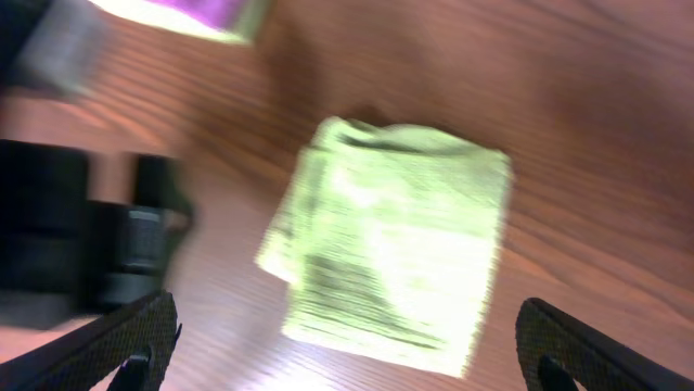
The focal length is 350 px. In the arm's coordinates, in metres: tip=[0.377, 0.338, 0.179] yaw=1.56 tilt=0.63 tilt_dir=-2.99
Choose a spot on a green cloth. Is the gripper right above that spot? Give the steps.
Green cloth: pixel (384, 231)
Spot straight below the gripper: (370, 285)
Gap right in the image: about 0.011 m
Gap up in the image: about 0.038 m
Image right, in the arm's axes = (cos(yaw), sin(yaw)) = (cos(1.56), sin(1.56)) = (0.011, 1.000)
Image up, in the arm's axes = (-sin(yaw), cos(yaw)) = (-1.000, 0.011)
Move = gap right * image right + gap up * image up = 0.011 * (0.011, 1.000) + 0.038 * (-1.000, 0.011) = (-0.038, 0.011) m
Goal = tip + move = (0.377, 0.338) + (-0.038, 0.011) = (0.339, 0.349) m
Length of the move = sqrt((-0.038)^2 + 0.011^2) = 0.040 m
Lined up (within 0.02 m)? 0.040 >= 0.02, so no
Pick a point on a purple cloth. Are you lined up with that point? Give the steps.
Purple cloth: pixel (222, 15)
Spot straight below the gripper: (370, 285)
Gap right in the image: about -0.121 m
Gap up in the image: about 0.219 m
Image right, in the arm's axes = (cos(yaw), sin(yaw)) = (cos(1.56), sin(1.56)) = (0.011, 1.000)
Image up, in the arm's axes = (-sin(yaw), cos(yaw)) = (-1.000, 0.011)
Move = gap right * image right + gap up * image up = -0.121 * (0.011, 1.000) + 0.219 * (-1.000, 0.011) = (-0.220, -0.119) m
Goal = tip + move = (0.377, 0.338) + (-0.220, -0.119) = (0.157, 0.219) m
Length of the move = sqrt((-0.220)^2 + (-0.119)^2) = 0.250 m
Lined up (within 0.02 m)? 0.250 >= 0.02, so no
